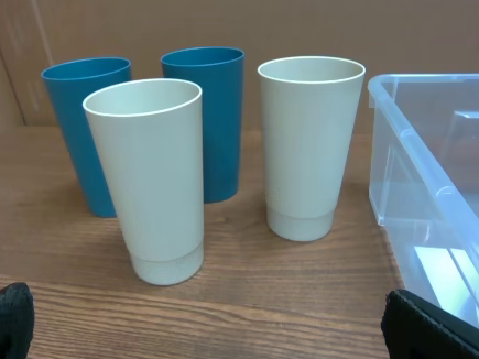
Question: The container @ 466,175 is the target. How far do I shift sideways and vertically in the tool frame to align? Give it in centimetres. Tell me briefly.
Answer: Move 29.0 centimeters to the right and 10.5 centimeters down.

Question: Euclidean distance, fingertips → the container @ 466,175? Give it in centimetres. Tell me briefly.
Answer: 42.5 centimeters, roughly.

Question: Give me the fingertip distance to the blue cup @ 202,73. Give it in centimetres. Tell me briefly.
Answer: My estimate: 28.6 centimeters.

